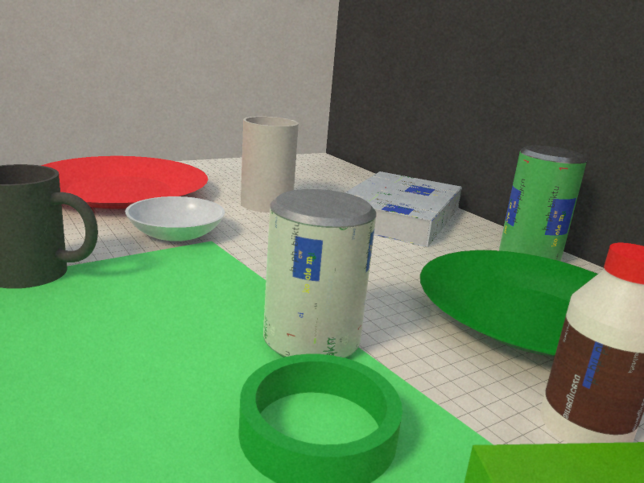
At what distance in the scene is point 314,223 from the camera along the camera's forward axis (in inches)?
14.04

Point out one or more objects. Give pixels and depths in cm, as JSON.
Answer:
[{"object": "plate", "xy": [125, 179], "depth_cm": 77.2}, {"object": "bottle", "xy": [600, 356], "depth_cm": 31.8}, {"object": "can", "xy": [317, 272], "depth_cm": 36.8}]

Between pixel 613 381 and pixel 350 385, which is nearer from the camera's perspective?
pixel 613 381

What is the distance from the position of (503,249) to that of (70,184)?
543 millimetres

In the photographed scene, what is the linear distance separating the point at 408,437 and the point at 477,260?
268 mm

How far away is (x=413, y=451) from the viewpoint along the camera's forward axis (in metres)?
0.324

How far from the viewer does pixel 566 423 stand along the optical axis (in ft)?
1.119

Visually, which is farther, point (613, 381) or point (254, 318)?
point (254, 318)

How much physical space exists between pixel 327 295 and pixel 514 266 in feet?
0.880

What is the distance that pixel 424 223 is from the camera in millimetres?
630

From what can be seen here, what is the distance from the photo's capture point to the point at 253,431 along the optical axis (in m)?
0.296

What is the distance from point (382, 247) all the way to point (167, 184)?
1.055 ft

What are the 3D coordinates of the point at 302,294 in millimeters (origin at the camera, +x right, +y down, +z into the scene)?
(-13, 35, 375)

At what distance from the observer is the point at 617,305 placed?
1.024 ft

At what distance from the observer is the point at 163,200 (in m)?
0.638

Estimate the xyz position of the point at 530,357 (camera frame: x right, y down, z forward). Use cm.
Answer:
(16.1, 8.9, 43.3)

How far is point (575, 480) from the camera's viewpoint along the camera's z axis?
0.275 metres

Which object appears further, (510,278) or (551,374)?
(510,278)
